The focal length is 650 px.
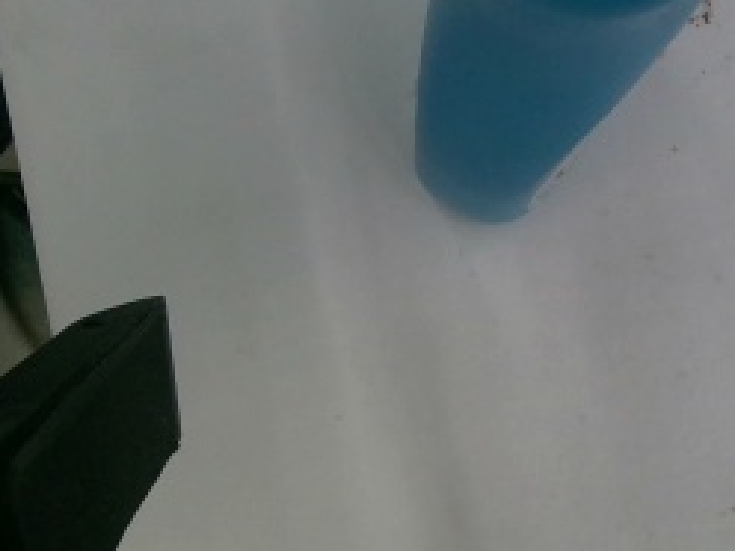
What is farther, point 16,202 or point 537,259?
point 16,202

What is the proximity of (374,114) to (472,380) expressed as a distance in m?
0.097

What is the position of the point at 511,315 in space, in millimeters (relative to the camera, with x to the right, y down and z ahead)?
(48, 13, 211)

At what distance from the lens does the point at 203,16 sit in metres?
0.232

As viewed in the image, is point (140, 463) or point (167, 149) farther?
point (167, 149)

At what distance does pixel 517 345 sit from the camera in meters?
0.210

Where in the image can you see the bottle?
(540, 66)

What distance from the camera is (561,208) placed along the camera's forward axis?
214 mm

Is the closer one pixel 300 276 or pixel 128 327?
pixel 128 327

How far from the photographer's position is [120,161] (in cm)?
22.8

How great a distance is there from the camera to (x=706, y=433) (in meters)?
0.202

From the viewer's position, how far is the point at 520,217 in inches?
8.36

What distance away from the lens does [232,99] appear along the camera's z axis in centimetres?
22.8

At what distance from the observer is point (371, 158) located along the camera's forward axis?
22.1 cm

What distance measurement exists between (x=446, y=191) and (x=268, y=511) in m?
0.118

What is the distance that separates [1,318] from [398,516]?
0.243m

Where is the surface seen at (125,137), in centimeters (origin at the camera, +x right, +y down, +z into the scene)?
(-8.4, -4.8, 22.9)

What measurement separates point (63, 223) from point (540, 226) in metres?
0.163
